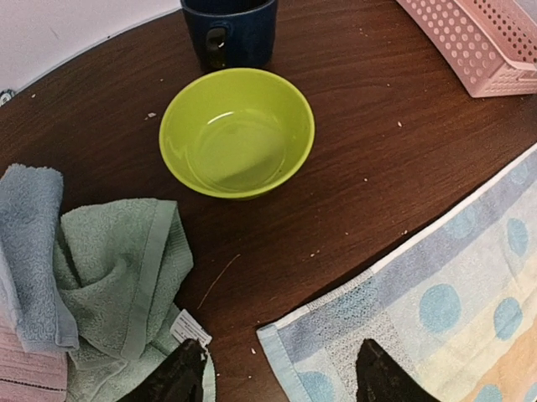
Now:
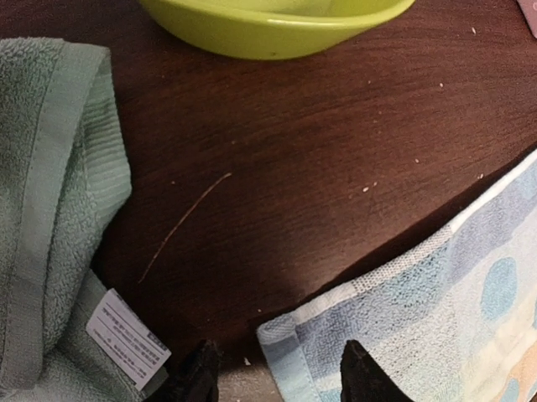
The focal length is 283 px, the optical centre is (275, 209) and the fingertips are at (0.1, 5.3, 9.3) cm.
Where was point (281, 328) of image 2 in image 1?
[269, 331]
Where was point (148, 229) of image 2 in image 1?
[201, 282]
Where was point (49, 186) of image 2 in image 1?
[154, 262]
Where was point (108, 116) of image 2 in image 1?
[179, 230]
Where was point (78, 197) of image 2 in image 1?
[168, 267]
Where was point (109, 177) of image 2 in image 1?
[182, 258]
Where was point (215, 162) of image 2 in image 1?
[232, 249]
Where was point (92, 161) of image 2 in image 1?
[174, 251]
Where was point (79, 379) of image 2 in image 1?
[162, 356]
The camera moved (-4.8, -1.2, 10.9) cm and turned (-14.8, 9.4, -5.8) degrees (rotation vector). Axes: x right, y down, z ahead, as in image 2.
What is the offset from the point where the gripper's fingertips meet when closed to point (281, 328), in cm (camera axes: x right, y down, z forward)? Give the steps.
In image 1: (269, 331)
Lens distortion: too large to triangulate
Depth by eye ≈ 10.7 cm
Right of the camera ≈ 0.3 cm
Down from the camera ≈ 4.8 cm
Offset = (right, down, depth) − fingertips = (0.3, 4.8, 10.7) − (0.1, 5.3, 9.3) = (0.2, -0.5, 1.4) cm
Between the fingers? maybe
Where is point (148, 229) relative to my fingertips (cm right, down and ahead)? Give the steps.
In image 1: (201, 282)
Lens distortion: too large to triangulate
Depth by eye ≈ 9.8 cm
Right of the camera ≈ -4.7 cm
Down from the camera ≈ 0.7 cm
Offset = (right, down, depth) − fingertips = (-4.7, 0.7, 9.8) − (0.1, 5.3, 9.3) = (-4.8, -4.6, 0.5) cm
Between the fingers? no
